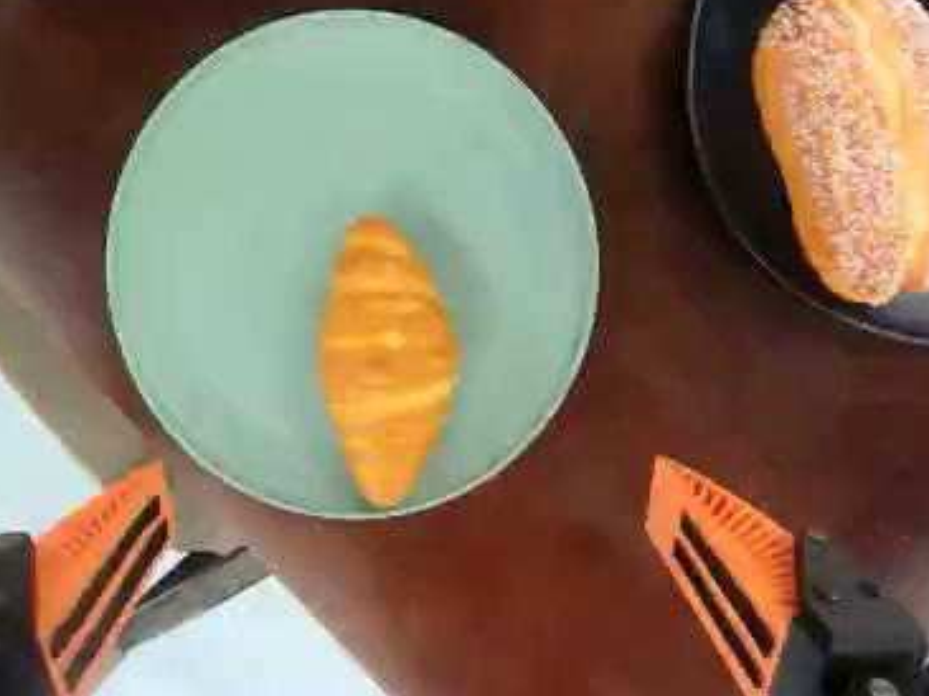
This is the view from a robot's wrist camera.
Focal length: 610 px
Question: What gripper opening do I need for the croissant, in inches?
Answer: 2.6

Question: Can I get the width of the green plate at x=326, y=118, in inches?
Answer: 10.2

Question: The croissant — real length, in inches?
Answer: 5.6

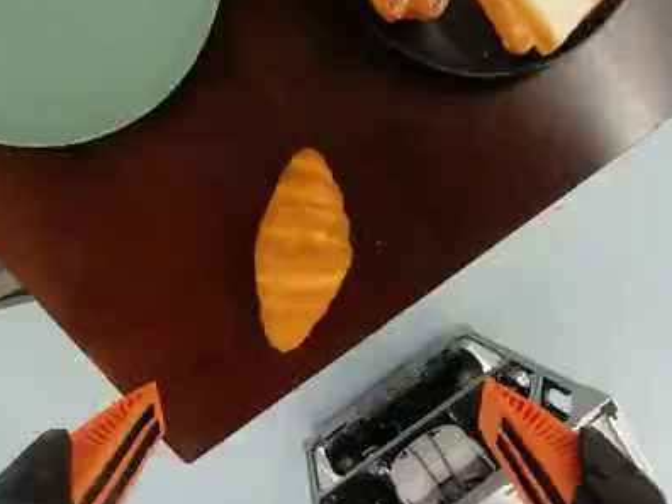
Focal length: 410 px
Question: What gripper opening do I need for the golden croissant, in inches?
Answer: 2.6

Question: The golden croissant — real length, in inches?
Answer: 5.3

